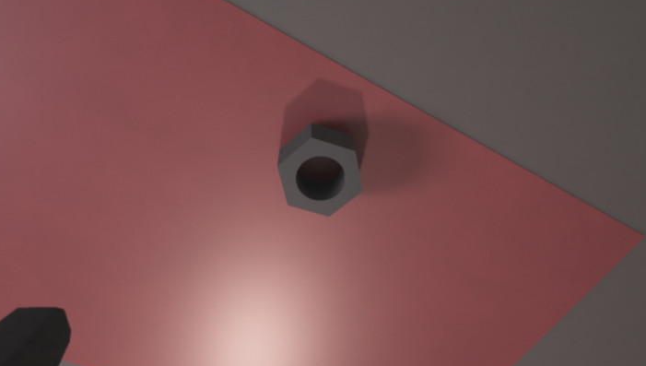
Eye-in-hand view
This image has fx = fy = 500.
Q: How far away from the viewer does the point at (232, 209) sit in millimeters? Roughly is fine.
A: 232
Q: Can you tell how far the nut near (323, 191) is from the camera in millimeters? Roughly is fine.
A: 219
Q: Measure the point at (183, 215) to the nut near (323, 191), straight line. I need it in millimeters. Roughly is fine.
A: 67
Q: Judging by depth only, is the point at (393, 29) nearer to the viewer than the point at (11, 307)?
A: yes
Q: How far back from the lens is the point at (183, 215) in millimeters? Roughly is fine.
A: 233
